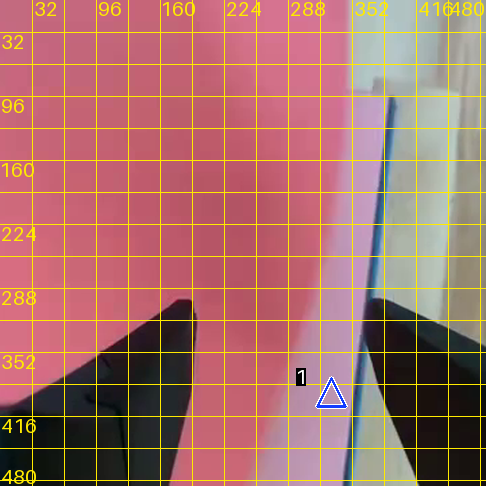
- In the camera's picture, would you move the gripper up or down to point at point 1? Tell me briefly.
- Move down in the image.
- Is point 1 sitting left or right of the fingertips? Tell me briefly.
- Right, as far as I can tell.
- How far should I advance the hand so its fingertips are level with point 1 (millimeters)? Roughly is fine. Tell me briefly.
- Roughly 52 millimeters ahead of the tips.
